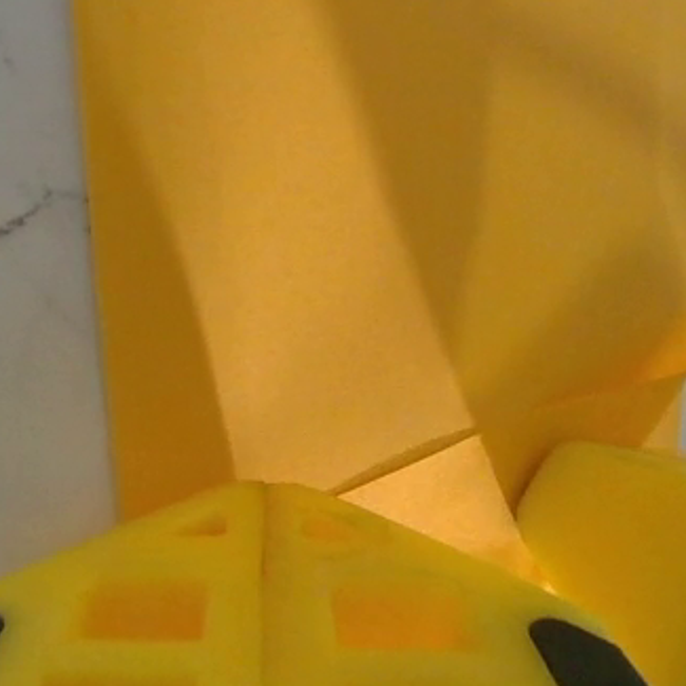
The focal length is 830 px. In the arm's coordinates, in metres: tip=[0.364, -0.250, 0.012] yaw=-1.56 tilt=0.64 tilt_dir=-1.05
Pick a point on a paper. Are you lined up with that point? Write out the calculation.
Paper: pixel (393, 13)
Where the gripper would land if it went straight down: (263, 529)
Offset right in the image ≈ 0.016 m
Offset up in the image ≈ 0.058 m
Image right, in the arm's axes = (cos(yaw), sin(yaw)) = (cos(-1.56), sin(-1.56)) = (0.011, -1.000)
Image up, in the arm's axes = (-sin(yaw), cos(yaw)) = (1.000, 0.011)
Move = offset right × image right + offset up × image up = 0.016 × (0.011, -1.000) + 0.058 × (1.000, 0.011) = (0.058, -0.015) m
Target = tip + move = (0.364, -0.250) + (0.058, -0.015) = (0.422, -0.265) m
Length of the move = √(0.058² + (-0.015)²) = 0.060 m
Lined up (within 0.02 m)? 0.060 ≥ 0.02, so no
